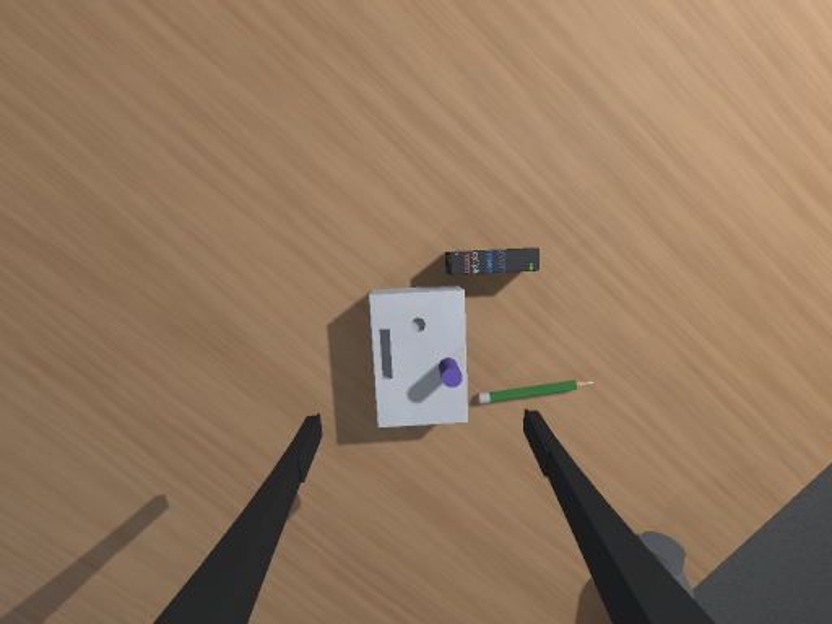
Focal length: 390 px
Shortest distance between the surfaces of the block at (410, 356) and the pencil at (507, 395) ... 1.3 cm
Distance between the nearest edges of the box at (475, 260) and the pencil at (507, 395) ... 9.0 cm
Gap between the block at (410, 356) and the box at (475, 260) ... 1.0 cm
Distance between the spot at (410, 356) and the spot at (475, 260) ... 7.7 cm
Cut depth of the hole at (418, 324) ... 0.5 cm
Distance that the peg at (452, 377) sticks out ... 2.2 cm
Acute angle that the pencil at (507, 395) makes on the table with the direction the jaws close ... 6 degrees
